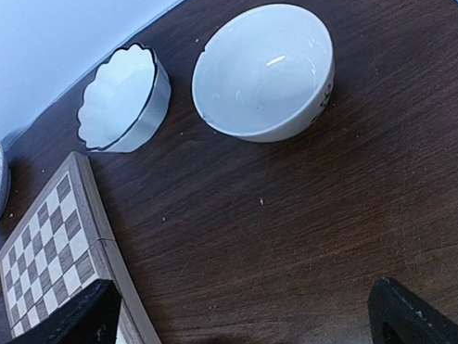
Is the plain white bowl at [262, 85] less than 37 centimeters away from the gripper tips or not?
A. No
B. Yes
B.
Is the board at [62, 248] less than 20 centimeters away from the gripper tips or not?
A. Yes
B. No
B.
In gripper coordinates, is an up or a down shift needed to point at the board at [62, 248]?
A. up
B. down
B.
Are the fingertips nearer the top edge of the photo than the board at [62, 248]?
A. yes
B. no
B.
